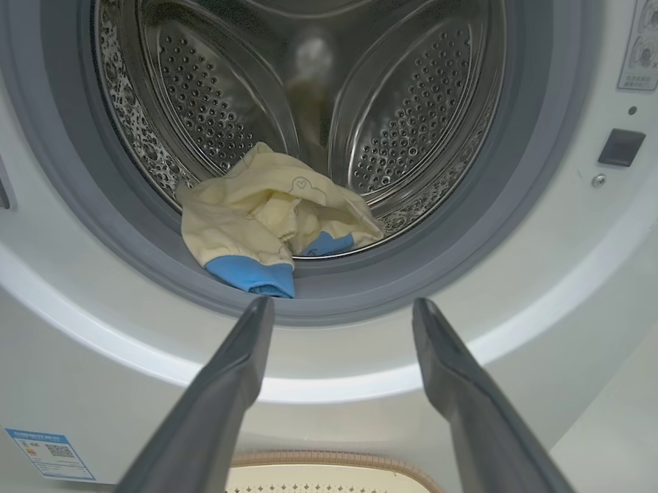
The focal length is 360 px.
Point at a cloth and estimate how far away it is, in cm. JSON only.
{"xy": [269, 214], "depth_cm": 36.7}
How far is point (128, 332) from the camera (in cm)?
29.6
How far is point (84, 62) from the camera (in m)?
0.225
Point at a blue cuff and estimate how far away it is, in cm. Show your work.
Location: (258, 278)
Opposite edges: (204, 267), (293, 282)
Span in the image = sqrt((293 - 204)**2 + (282 - 267)**2) = 90 px
Physical span ~ 7.2 cm
Distance = focal length * physical span / span in the image = 360 * 7.2 / 90 = 28.8 cm
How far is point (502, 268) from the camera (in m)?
0.267
